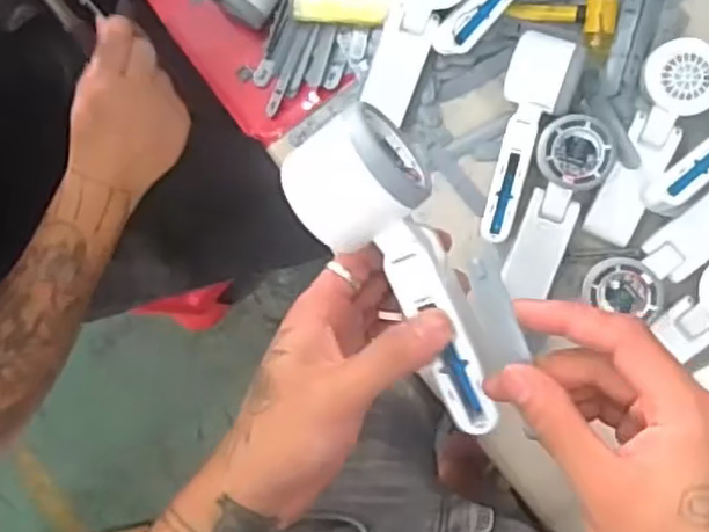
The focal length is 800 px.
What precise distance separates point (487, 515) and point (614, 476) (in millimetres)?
309

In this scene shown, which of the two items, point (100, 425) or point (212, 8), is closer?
point (212, 8)

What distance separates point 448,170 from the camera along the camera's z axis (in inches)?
26.43

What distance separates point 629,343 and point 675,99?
0.329 m

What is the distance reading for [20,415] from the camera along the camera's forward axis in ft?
2.199

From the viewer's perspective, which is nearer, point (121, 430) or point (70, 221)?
point (70, 221)

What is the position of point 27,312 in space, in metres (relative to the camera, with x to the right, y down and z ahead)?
(-0.256, 0.035, 0.644)

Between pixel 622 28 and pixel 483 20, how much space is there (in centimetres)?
11.8

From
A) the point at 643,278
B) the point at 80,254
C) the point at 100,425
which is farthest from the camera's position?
the point at 100,425

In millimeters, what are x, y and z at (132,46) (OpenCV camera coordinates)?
(-176, -174, 631)

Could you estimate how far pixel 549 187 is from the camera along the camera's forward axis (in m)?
0.628

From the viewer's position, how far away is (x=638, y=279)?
1.964 feet

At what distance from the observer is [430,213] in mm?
668

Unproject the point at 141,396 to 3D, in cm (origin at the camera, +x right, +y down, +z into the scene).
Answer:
(-42.1, 25.7, 164.0)

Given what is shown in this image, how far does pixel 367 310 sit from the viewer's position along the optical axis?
44.2 centimetres

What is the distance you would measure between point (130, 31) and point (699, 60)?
444 millimetres

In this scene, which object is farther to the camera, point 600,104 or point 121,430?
point 121,430

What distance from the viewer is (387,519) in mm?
608

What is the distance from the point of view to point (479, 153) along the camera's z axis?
2.196 feet

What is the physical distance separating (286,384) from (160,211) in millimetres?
509

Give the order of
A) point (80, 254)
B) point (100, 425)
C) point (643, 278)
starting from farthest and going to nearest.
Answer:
point (100, 425) → point (80, 254) → point (643, 278)

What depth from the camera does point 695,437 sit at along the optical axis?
1.047 ft

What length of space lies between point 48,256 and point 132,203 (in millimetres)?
77
